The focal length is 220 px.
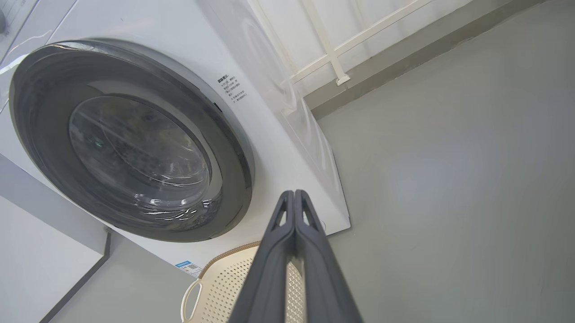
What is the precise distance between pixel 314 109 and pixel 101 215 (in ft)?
2.848

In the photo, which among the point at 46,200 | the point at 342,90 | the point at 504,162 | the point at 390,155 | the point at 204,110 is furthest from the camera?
the point at 46,200

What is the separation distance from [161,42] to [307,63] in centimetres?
83.0

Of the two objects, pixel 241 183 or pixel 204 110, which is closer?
pixel 204 110

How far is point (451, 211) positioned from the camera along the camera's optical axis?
0.462 m

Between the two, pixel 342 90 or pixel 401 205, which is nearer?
pixel 401 205

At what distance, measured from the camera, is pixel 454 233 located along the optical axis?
431 mm

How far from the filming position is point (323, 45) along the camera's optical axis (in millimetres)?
969

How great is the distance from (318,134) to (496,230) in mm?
459

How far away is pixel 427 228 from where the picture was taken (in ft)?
1.532

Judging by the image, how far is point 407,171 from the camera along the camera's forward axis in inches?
23.84

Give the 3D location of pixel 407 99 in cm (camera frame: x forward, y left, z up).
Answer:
(83.3, -46.6, 22.9)

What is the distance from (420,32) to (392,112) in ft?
1.705

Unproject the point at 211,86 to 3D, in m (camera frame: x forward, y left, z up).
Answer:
(0.347, 0.117, 0.115)

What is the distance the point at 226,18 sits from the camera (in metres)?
0.355

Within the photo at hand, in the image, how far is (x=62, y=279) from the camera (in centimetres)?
129.8

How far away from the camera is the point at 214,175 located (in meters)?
0.419

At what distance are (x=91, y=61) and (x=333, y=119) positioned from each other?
0.897m

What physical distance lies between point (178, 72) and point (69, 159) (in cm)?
33.8

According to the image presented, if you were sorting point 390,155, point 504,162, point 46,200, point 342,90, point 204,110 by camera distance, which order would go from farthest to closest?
point 46,200 > point 342,90 > point 390,155 > point 504,162 > point 204,110

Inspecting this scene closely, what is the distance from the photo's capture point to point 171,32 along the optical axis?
0.303m

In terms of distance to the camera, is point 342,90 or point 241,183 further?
point 342,90

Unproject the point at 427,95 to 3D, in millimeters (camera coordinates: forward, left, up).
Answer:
(781, -515, 229)
